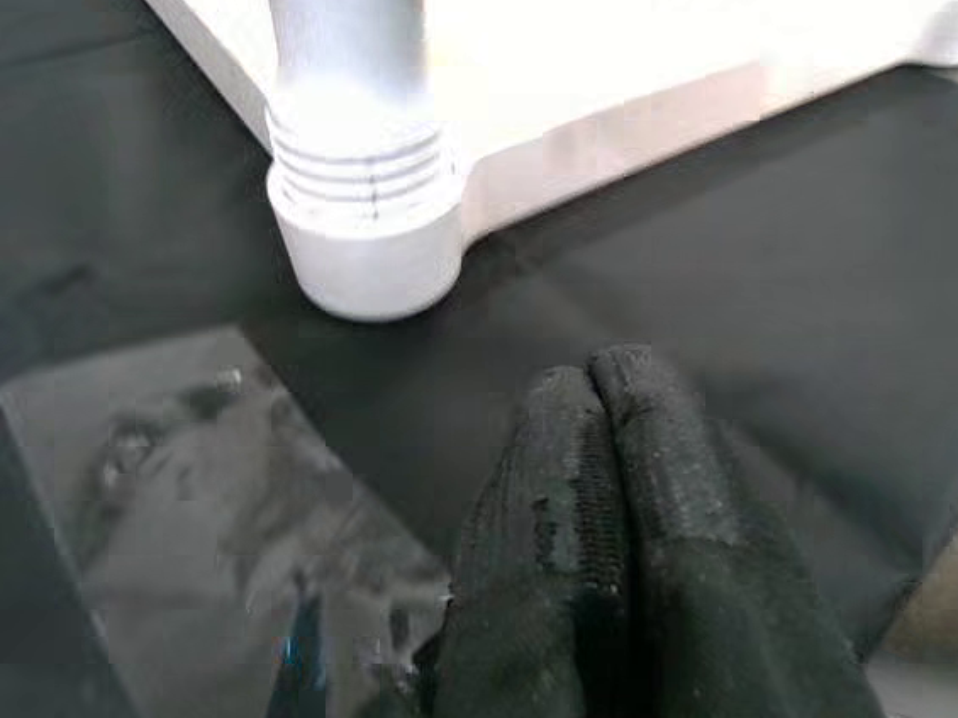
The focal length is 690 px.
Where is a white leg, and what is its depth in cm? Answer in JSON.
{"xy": [363, 179], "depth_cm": 16.6}
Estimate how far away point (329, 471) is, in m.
0.160
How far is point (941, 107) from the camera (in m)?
0.330
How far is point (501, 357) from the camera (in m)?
0.191
